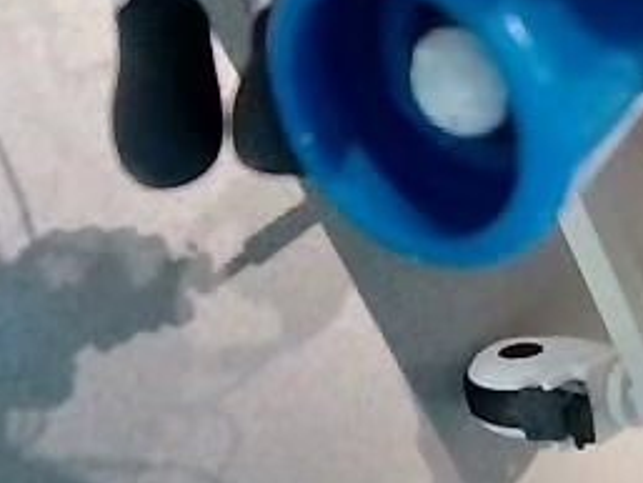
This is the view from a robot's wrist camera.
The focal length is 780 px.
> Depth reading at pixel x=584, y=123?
approximately 7.0 centimeters
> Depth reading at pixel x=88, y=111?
approximately 59.3 centimeters
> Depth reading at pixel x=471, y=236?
approximately 9.4 centimeters
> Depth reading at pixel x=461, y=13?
approximately 6.9 centimeters
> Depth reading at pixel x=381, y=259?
approximately 70.9 centimeters
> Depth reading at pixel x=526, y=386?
approximately 64.2 centimeters
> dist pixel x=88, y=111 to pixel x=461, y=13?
approximately 55.8 centimeters
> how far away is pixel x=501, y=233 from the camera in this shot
approximately 9.1 centimeters
